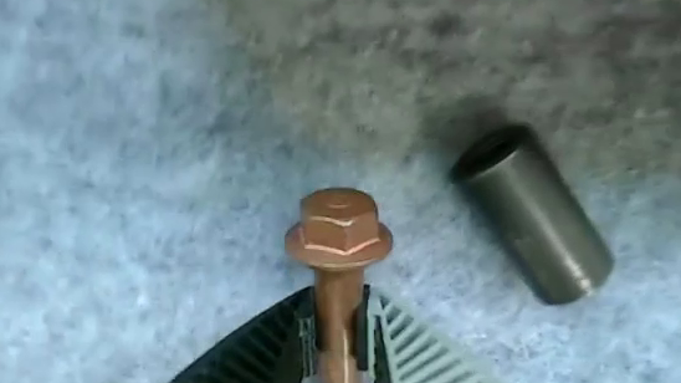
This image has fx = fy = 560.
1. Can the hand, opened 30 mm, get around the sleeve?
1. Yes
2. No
1. Yes
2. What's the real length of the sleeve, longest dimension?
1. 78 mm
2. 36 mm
2. 36 mm
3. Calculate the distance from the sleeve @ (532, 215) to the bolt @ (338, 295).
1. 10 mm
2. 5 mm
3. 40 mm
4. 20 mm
3. 40 mm
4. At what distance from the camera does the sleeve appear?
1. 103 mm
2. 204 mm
1. 103 mm
